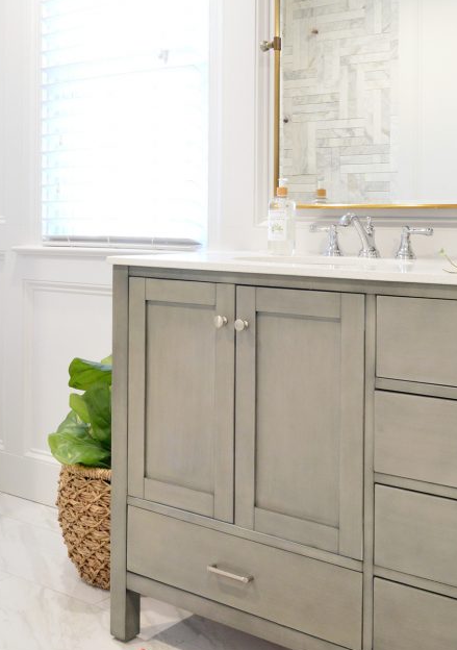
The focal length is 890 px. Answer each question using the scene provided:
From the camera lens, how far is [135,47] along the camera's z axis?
2723mm

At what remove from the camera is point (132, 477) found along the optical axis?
81.6 inches

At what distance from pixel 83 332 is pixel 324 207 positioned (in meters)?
1.04

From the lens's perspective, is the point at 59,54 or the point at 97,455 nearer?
the point at 97,455

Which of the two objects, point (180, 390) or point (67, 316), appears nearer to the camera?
point (180, 390)

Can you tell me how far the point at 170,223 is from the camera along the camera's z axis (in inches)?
106

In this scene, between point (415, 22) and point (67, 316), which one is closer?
point (415, 22)

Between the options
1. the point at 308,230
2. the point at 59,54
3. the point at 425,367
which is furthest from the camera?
the point at 59,54

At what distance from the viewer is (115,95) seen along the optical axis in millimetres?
2790

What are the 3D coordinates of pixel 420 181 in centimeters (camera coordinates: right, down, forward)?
(46, -34, 213)

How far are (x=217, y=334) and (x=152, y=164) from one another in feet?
3.26

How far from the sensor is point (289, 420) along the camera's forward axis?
1.80m

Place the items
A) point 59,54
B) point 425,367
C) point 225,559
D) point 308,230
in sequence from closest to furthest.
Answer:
1. point 425,367
2. point 225,559
3. point 308,230
4. point 59,54

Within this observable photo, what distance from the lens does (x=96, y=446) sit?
2.42 metres

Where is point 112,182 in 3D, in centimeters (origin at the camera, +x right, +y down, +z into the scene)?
(-37, -46, 282)

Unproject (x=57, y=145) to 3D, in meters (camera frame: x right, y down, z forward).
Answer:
(-0.58, -0.61, 2.96)

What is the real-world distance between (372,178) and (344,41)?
1.18ft

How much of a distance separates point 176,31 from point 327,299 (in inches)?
50.3

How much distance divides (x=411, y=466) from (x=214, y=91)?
133cm

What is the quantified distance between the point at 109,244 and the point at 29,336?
1.69 feet

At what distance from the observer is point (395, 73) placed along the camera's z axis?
214 cm

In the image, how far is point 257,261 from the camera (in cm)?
204

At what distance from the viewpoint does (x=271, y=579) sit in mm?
1863
